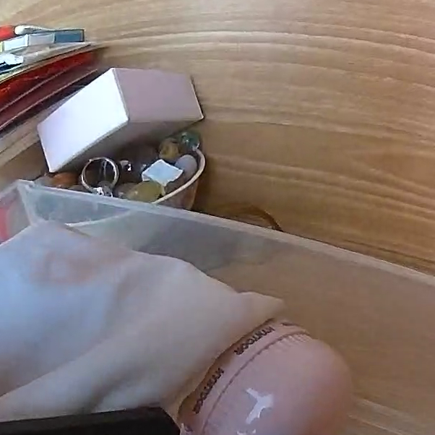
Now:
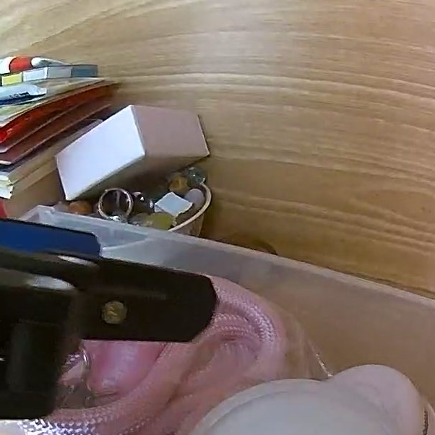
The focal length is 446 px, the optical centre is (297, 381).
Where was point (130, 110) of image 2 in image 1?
[112, 74]
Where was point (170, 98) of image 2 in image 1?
[160, 60]
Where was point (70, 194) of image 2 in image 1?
[53, 165]
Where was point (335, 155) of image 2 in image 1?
[337, 117]
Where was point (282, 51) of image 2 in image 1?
[277, 6]
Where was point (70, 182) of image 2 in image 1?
[53, 153]
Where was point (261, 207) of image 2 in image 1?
[258, 173]
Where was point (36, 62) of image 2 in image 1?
[19, 30]
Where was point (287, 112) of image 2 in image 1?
[283, 71]
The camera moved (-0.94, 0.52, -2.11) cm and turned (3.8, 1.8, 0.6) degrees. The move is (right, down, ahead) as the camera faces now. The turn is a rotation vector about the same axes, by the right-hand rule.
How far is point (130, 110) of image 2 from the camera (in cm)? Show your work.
In image 1: (112, 74)
Lens distortion: too large to triangulate
Depth ≈ 19.9 cm
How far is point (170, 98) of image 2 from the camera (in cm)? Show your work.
In image 1: (160, 60)
Lens distortion: too large to triangulate
Depth ≈ 24.6 cm
